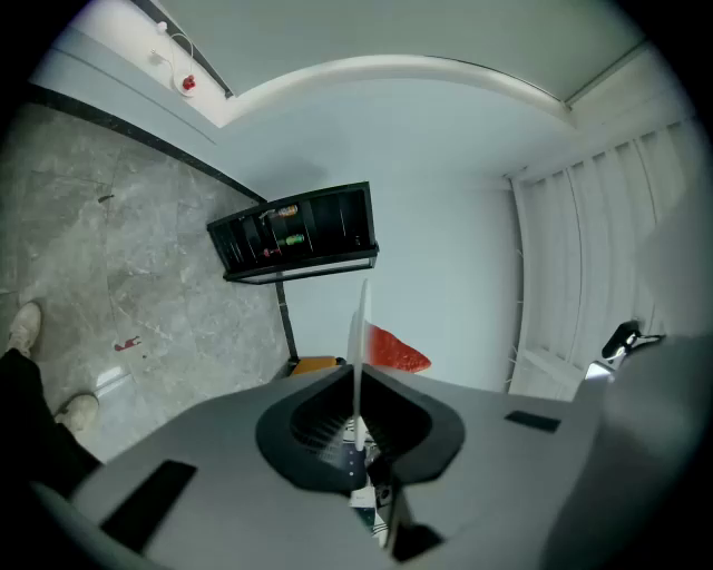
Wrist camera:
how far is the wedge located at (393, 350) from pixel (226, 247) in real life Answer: 132.2 cm
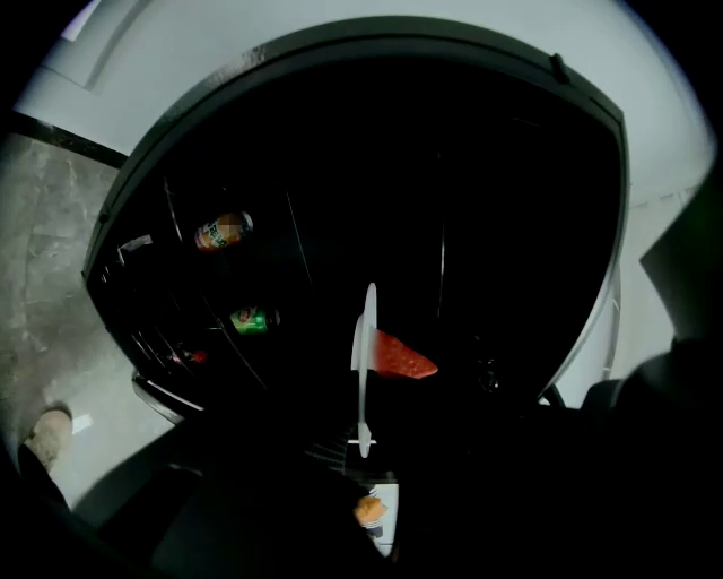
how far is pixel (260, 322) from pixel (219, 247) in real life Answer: 18.9 cm
